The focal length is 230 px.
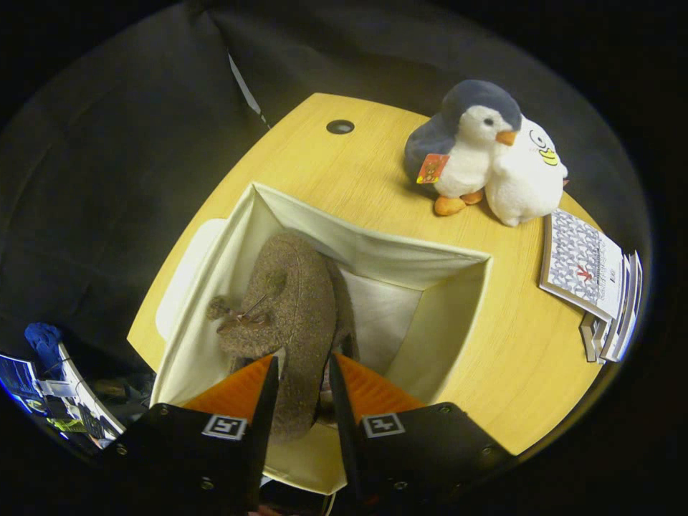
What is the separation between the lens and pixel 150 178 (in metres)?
0.470

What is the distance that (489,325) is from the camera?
11.04 inches

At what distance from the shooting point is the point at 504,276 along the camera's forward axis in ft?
0.984

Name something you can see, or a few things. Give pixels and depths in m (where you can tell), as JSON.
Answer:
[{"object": "open cream storage box", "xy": [449, 315], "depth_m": 0.171}, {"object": "white plush toy", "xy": [524, 179]}, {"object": "plush penguin", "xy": [464, 143], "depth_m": 0.224}, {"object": "brown fuzzy shoe", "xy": [288, 315], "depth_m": 0.156}, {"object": "round wooden table", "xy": [521, 358]}]

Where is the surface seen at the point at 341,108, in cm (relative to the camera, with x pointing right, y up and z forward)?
(1.2, 40.0, 44.6)

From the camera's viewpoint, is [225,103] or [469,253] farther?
[225,103]

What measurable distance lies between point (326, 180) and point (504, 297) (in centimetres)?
35.5

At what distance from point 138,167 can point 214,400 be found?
70.7 cm

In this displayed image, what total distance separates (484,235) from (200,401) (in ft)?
1.302

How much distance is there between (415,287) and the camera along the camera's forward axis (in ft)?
0.926

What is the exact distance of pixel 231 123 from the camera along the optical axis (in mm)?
599

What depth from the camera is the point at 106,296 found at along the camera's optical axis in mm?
477

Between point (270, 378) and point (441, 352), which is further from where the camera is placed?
point (441, 352)

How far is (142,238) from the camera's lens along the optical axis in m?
0.546

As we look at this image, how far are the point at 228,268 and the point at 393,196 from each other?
277 mm

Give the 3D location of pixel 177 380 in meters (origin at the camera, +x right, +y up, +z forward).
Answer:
(-0.149, -0.132, 0.148)

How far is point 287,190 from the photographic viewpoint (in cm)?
37.6

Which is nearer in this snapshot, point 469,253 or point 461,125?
point 469,253
